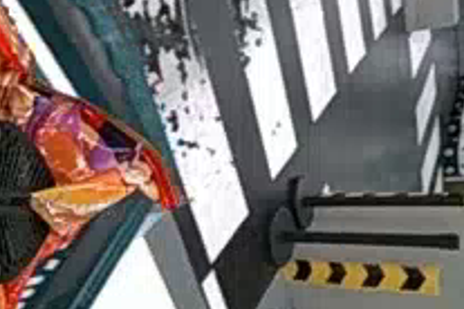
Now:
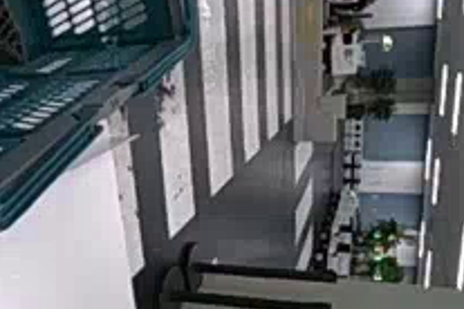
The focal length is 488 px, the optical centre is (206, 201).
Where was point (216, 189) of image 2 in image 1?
[318, 111]
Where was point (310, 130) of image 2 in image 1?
[425, 15]
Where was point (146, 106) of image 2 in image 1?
[225, 46]
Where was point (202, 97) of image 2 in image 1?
[290, 16]
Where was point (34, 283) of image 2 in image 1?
out of view
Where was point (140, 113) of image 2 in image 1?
[219, 55]
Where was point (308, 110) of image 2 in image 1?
out of view
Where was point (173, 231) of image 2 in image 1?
[275, 169]
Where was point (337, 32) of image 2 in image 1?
out of view
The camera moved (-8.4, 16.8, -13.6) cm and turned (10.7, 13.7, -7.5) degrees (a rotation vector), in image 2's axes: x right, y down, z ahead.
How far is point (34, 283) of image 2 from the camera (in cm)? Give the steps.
In image 1: out of view, so can't triangulate
Depth by eye ≈ 48.9 cm
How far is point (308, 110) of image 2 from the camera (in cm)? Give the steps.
In image 1: out of view, so can't triangulate
Depth by eye ≈ 689.6 cm
